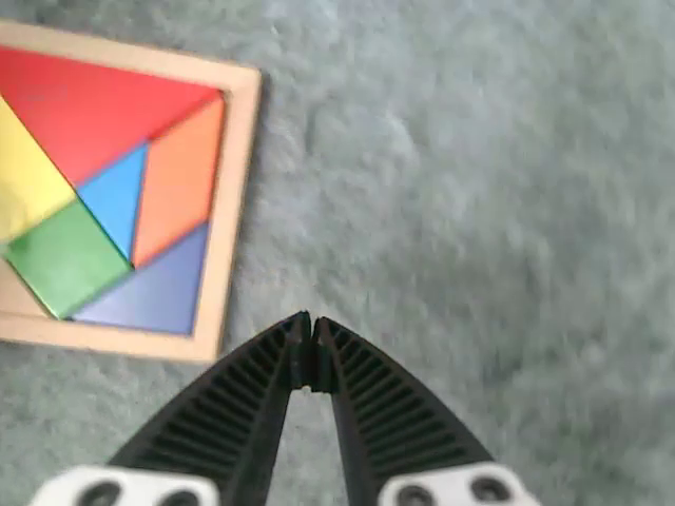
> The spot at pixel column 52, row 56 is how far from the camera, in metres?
0.185 m
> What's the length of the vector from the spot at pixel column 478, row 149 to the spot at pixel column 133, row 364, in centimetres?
17.2 cm
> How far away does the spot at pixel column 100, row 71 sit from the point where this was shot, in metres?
0.186 m
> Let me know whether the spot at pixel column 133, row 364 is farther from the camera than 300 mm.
No
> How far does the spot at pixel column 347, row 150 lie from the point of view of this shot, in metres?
0.202 m
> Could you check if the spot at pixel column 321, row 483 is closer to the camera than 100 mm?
No
